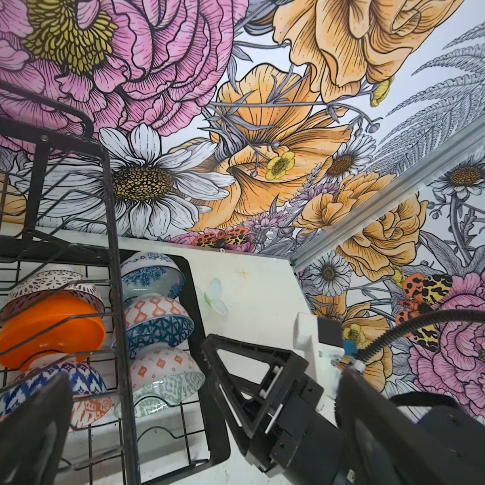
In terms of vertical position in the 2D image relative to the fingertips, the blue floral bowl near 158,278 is further up.
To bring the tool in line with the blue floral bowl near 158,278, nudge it left.
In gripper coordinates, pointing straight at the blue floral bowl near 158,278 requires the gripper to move down.
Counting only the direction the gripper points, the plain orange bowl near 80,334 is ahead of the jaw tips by 18cm.
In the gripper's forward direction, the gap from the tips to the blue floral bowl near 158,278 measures 31cm.
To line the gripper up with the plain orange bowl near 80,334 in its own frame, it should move 15cm to the left and 16cm down.
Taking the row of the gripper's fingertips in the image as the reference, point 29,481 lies below it.
